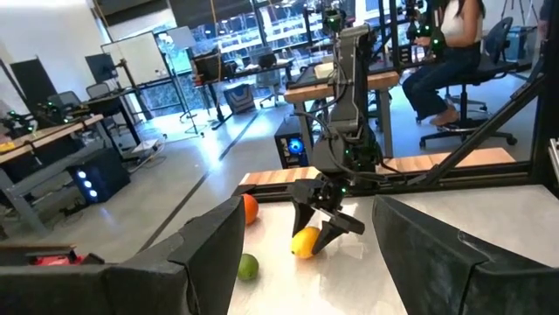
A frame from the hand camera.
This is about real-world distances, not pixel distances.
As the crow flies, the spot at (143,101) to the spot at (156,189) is 2.62m.
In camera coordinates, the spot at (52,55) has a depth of 4.10m.
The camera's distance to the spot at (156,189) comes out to 3.17m.
